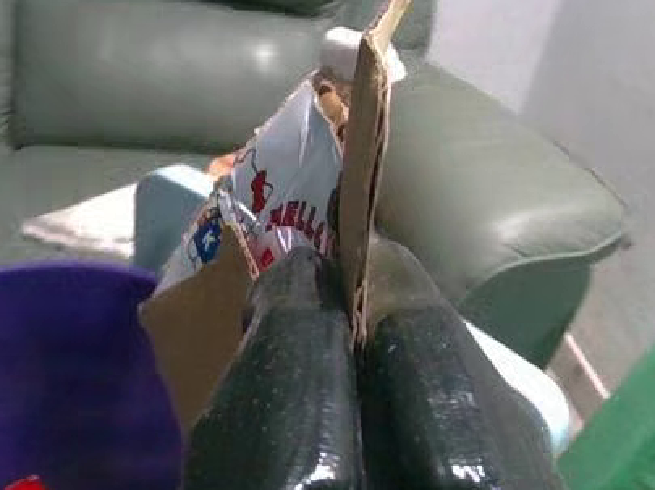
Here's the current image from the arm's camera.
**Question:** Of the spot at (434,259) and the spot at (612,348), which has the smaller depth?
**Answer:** the spot at (434,259)

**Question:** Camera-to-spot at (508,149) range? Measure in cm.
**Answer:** 85.6 cm

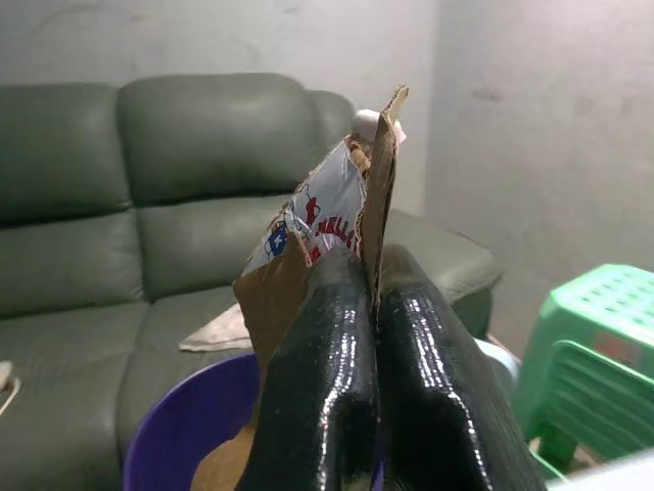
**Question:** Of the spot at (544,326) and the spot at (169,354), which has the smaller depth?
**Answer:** the spot at (544,326)

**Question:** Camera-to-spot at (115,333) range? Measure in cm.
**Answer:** 93.5 cm

